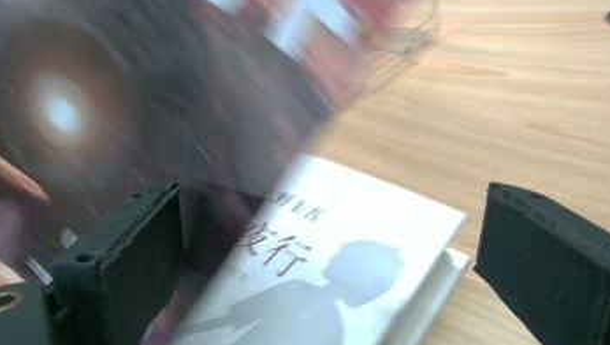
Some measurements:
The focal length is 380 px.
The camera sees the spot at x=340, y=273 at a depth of 0.16 meters.
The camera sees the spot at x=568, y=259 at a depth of 0.07 meters.
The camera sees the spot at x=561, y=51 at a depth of 0.29 meters.
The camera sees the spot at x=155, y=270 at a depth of 0.08 meters.
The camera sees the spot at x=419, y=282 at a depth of 0.15 meters.
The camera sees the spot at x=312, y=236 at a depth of 0.17 meters.
